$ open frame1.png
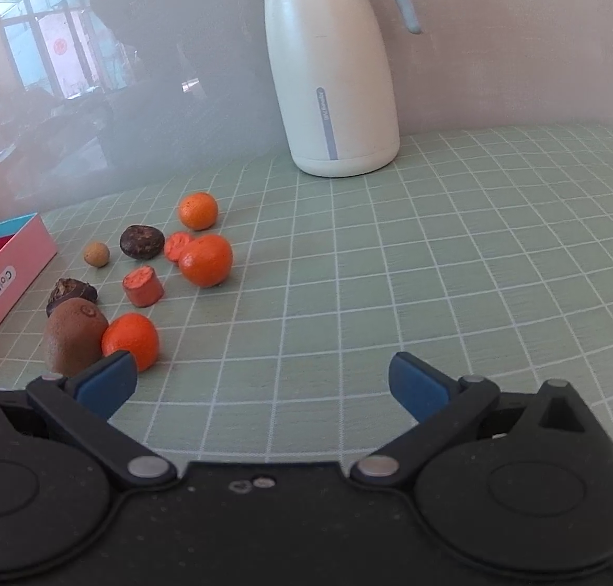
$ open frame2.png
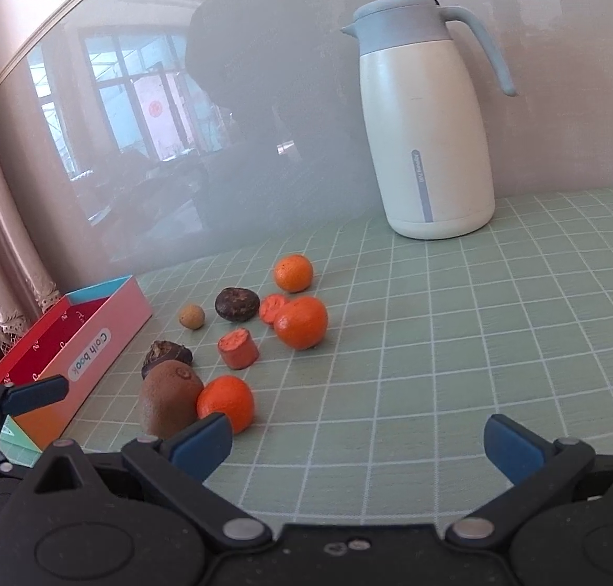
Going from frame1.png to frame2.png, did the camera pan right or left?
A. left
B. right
A.
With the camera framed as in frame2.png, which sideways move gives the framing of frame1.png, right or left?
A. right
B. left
A.
